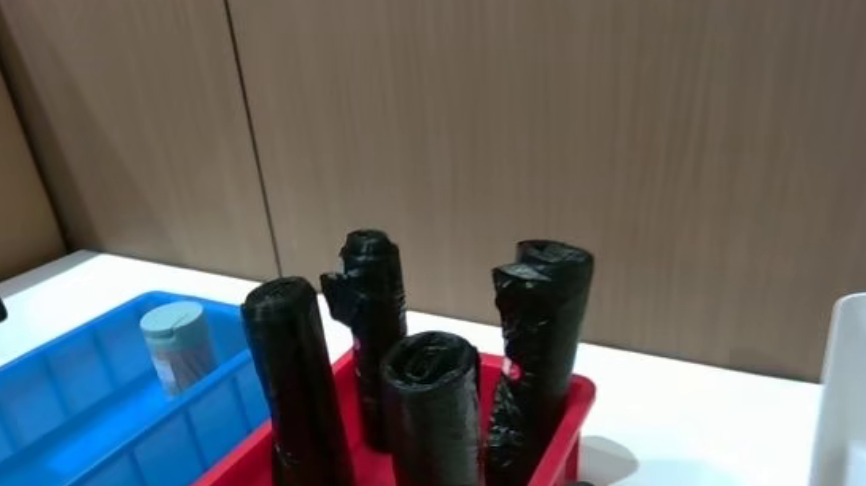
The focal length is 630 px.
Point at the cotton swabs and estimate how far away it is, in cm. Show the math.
Position in the image: (178, 342)
Edge pixels: (151, 356), (208, 336)
Apparent span = sqrt((208 - 151)^2 + (356 - 336)^2) = 60 px
True span ≈ 4.6 cm
Depth = focal length * true span / apparent span = 630 * 4.6 / 60 = 48.3 cm
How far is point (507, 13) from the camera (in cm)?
48.9
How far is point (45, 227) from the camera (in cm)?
88.3
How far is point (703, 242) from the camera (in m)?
0.495
